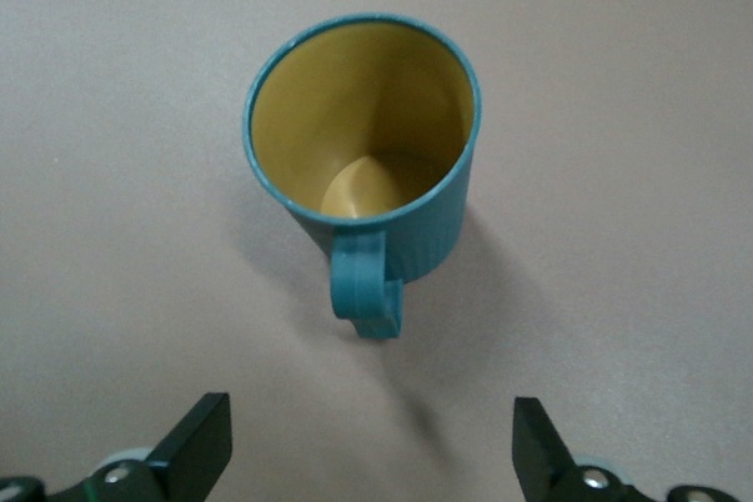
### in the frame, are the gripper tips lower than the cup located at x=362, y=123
Yes

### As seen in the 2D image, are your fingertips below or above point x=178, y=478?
Above

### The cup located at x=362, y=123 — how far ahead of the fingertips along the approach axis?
Approximately 8.4 centimeters

